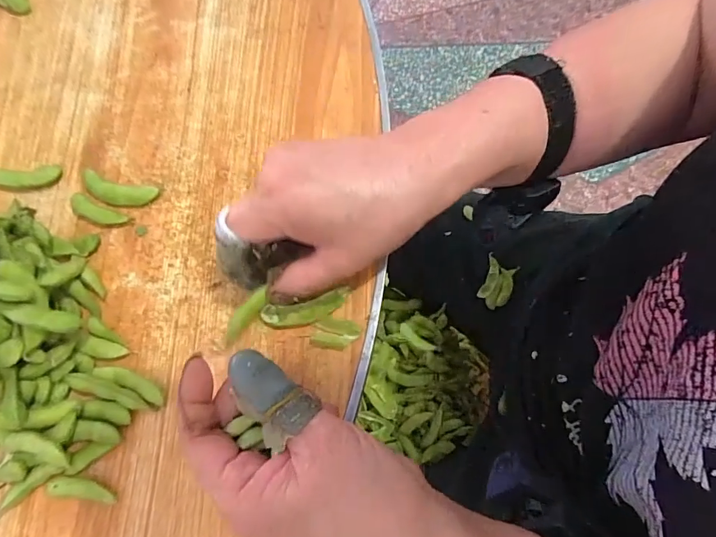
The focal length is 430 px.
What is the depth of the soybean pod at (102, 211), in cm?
29.5
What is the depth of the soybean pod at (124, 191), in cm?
29.6
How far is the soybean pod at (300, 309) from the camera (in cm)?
27.5
